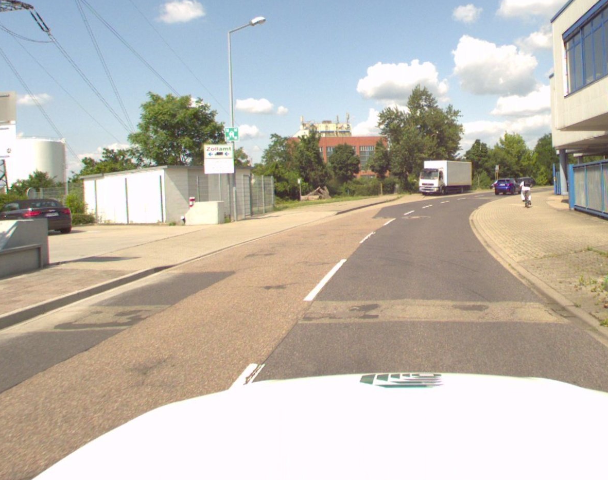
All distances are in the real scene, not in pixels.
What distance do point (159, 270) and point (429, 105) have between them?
48.4 m

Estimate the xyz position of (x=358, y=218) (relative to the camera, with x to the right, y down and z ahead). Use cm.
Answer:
(265, -101, 2318)

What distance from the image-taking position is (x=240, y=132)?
22423 millimetres

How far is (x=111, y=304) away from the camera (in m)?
7.86

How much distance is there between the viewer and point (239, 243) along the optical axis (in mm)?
15297

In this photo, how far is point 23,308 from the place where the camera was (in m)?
7.46

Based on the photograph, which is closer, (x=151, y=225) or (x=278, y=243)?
(x=278, y=243)

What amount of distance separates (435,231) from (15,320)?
11.8m

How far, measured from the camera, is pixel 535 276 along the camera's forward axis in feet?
25.9

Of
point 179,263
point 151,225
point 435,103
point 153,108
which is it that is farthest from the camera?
point 435,103

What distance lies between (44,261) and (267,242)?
566 cm

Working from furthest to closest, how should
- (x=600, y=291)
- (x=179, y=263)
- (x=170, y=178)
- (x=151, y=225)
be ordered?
(x=170, y=178) > (x=151, y=225) > (x=179, y=263) > (x=600, y=291)

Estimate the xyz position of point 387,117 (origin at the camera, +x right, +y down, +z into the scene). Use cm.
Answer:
(944, -1342, 5351)

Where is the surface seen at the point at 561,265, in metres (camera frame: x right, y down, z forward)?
(4.75, 0.49, 8.61)

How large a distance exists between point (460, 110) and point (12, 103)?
176 ft

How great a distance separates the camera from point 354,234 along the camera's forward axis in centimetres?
1571

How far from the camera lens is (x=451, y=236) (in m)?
14.1

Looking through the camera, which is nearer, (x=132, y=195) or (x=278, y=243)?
(x=278, y=243)

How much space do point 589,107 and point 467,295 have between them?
1958cm

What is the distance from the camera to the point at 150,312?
7.19m

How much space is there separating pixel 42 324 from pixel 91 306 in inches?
32.2

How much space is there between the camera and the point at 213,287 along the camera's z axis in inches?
338

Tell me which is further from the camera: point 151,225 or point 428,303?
point 151,225
